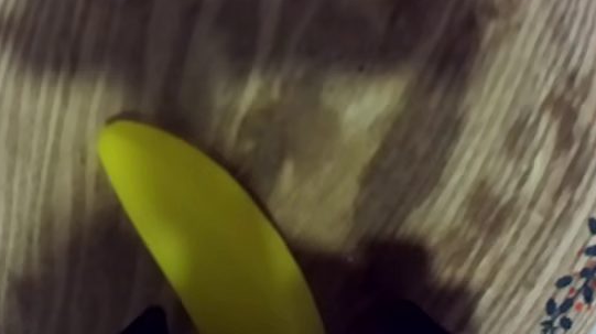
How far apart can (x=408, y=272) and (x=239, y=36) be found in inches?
3.73

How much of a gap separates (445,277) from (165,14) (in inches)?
5.00

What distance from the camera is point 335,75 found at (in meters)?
0.126

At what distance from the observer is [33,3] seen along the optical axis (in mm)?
115

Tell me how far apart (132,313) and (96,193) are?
4.6 cm

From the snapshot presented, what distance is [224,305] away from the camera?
0.108 meters

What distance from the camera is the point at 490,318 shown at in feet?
0.471

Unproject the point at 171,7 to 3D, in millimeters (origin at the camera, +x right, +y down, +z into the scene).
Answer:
(-38, -49, 119)

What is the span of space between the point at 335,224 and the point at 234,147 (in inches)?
1.59

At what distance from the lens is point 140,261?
136 mm

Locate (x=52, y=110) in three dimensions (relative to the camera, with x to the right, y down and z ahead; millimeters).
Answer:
(-81, -19, 124)

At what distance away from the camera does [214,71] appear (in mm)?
124

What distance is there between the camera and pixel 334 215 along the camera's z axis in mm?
136

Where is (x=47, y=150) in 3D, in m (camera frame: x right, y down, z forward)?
(-0.084, -0.006, 0.127)

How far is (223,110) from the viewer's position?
12.7 centimetres

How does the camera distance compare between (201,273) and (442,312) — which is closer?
(201,273)

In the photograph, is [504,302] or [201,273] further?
[504,302]

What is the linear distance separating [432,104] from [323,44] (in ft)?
0.127

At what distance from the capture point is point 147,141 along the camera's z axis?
11.2cm

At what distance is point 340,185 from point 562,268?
97 millimetres

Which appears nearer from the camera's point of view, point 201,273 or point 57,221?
point 201,273
